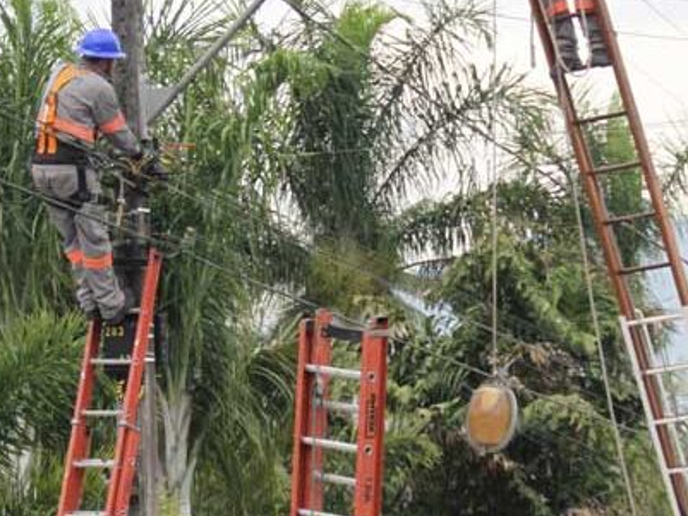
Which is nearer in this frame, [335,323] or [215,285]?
[335,323]

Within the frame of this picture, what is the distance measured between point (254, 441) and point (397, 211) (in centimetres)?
431

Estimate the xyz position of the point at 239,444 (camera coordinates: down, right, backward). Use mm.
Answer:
(1752, -980, -20849)

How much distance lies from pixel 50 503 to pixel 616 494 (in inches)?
441

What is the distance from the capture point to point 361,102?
2301 centimetres

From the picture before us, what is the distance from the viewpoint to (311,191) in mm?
22976

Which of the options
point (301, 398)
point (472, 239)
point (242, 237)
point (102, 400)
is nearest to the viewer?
point (301, 398)

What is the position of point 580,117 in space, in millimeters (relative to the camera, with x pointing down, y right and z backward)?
(-1180, 1984, -18603)

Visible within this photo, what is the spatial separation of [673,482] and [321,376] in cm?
421

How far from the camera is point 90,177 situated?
47.2 feet

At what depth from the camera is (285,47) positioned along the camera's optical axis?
22.7 meters

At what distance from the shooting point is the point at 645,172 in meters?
17.2

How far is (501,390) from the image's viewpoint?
705 inches

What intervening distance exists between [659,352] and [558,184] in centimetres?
785

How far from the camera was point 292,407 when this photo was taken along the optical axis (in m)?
21.5

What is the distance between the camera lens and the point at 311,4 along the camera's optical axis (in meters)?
23.4

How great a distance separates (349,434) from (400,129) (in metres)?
3.27

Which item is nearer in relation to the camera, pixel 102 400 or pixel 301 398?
pixel 301 398

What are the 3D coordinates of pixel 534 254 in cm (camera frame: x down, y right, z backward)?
(-4, 234, -2720)

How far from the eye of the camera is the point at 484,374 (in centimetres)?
2697

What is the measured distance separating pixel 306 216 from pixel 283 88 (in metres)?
1.35

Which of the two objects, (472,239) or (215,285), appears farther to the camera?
(472,239)

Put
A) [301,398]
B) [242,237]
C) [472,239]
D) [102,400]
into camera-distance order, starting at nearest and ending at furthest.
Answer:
[301,398], [102,400], [242,237], [472,239]
